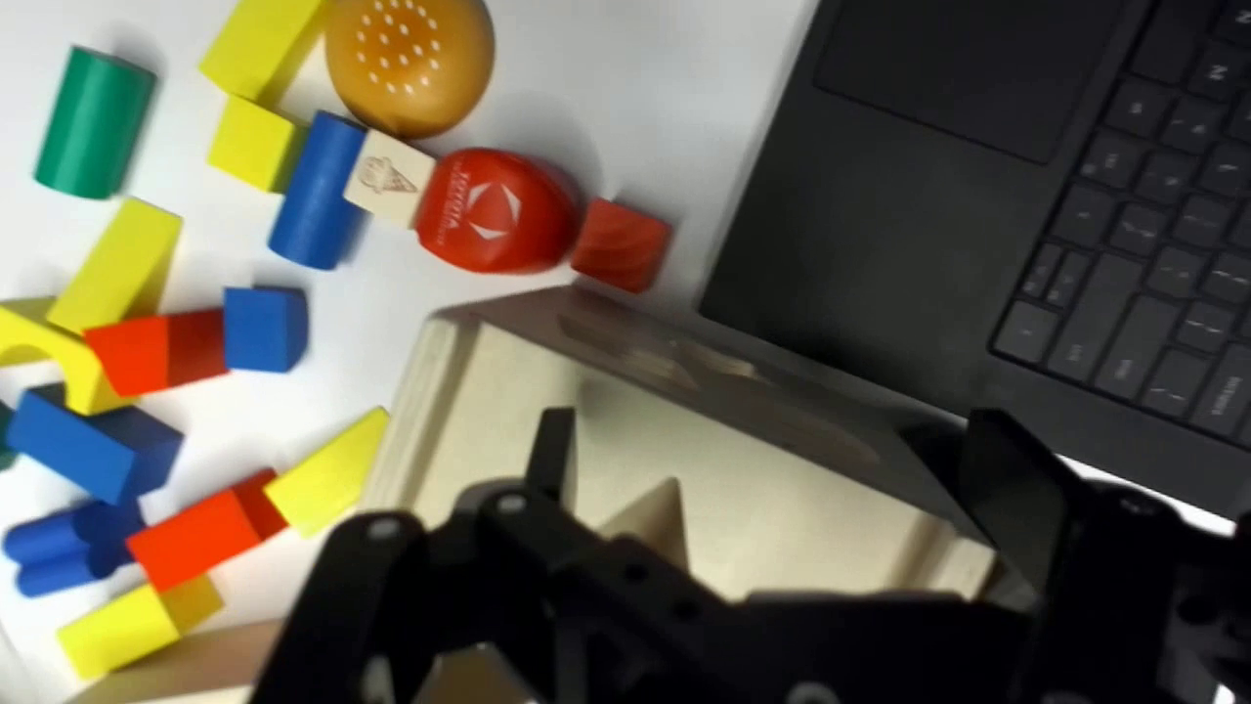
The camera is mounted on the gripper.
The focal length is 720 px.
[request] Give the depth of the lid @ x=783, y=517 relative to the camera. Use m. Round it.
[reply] about 0.16 meters
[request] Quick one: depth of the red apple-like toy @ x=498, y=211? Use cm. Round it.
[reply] about 26 centimeters
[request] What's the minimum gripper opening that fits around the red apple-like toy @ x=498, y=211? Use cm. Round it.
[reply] about 6 centimeters
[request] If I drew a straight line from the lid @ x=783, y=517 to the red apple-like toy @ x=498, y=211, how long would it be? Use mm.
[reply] about 151 millimeters
